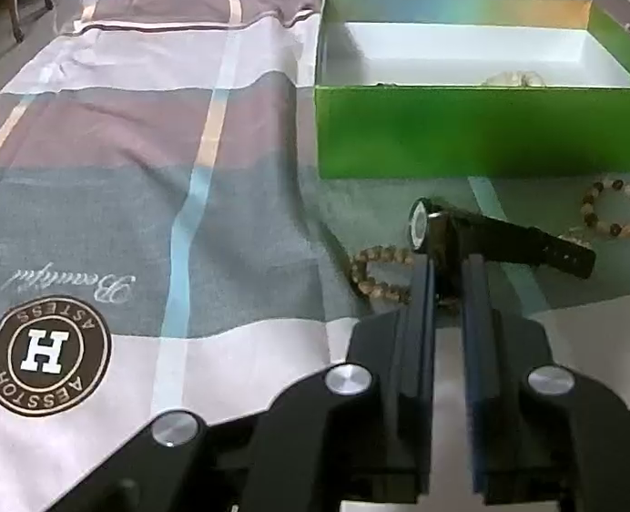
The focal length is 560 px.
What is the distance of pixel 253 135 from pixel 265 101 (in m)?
0.049

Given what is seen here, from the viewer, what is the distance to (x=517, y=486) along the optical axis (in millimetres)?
73

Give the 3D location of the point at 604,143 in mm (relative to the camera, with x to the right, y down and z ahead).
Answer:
(206, -76, 356)

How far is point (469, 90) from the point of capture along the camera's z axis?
330 millimetres

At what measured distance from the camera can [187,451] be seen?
7.6 centimetres

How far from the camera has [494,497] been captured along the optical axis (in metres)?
0.075

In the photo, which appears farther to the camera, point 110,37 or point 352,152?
point 110,37

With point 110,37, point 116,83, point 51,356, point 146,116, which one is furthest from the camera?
point 110,37

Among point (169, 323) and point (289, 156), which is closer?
point (169, 323)

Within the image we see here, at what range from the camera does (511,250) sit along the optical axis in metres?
0.309

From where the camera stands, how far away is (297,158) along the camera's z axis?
0.407 metres

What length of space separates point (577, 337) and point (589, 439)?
9.15 inches

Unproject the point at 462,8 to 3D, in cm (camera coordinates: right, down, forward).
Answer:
(13.6, -23.5, 48.3)

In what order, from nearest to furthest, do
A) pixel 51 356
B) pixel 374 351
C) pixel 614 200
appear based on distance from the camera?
1. pixel 374 351
2. pixel 51 356
3. pixel 614 200

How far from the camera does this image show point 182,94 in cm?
48.4

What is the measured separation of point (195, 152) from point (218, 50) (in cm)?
18.5

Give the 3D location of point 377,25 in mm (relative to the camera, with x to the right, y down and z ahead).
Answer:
(55, -218, 498)

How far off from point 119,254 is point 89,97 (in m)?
0.224

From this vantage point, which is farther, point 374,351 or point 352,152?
point 352,152

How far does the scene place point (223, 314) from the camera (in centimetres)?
30.2

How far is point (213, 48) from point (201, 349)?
374mm

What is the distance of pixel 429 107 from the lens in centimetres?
34.1

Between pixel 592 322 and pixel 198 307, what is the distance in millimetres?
216
